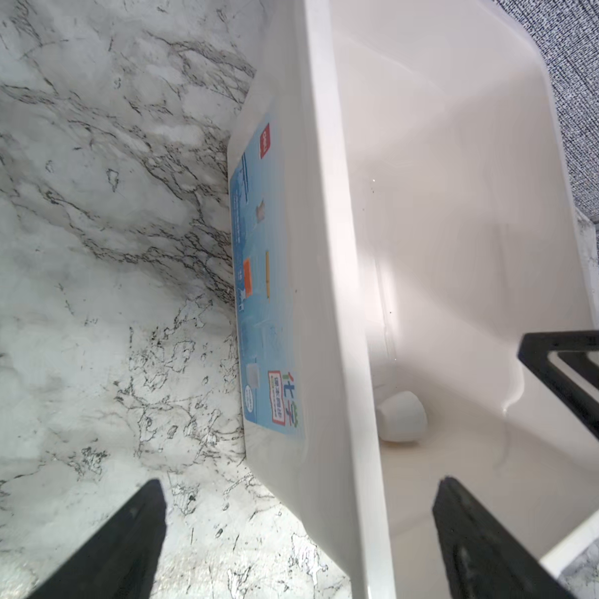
Could you tell me how far to the left or right the white tub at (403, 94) is from the fingers? Give it in centimetres.
9.3 to the right
